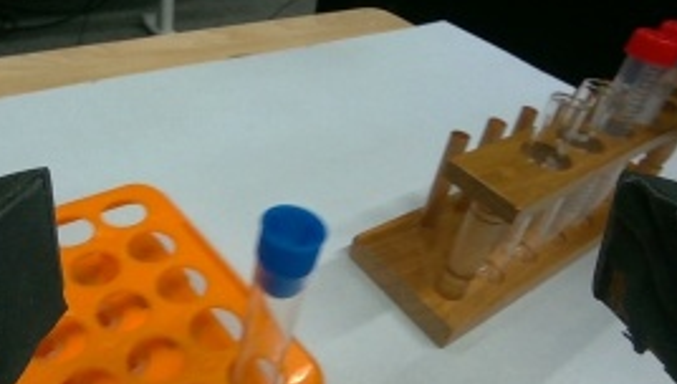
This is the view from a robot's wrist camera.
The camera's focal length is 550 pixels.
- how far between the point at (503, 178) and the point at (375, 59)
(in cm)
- 30.4 centimeters.
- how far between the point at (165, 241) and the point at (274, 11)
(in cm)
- 214.1 centimeters.
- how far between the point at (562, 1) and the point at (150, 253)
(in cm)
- 104.6 centimeters.
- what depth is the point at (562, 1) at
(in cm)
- 105.4 centimeters.
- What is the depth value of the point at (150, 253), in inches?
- 8.2 inches.
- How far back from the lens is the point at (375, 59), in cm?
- 50.4 centimeters.
